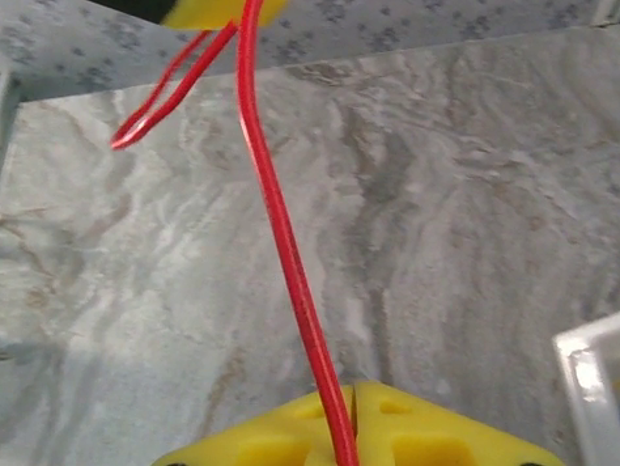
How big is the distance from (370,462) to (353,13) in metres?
0.581

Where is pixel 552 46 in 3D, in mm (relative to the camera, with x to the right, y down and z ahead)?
(270, -208, 540)

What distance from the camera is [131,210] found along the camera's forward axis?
47.7 cm

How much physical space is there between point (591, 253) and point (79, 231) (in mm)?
445

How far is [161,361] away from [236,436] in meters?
0.350

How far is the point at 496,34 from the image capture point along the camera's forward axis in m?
0.622

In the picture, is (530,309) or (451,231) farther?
(451,231)

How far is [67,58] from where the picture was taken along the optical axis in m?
0.584

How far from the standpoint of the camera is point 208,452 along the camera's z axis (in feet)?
0.228

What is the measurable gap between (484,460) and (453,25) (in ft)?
2.056

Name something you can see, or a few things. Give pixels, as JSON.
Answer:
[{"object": "red cable", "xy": [284, 229]}]

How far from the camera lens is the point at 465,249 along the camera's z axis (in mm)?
424

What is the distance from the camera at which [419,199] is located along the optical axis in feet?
1.489

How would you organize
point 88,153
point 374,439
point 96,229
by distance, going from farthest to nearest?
1. point 88,153
2. point 96,229
3. point 374,439

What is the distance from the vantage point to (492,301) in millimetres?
398

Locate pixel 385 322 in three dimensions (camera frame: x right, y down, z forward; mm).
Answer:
(59, 70, 399)

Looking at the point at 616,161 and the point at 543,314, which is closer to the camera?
the point at 543,314

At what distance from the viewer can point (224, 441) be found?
0.072 meters
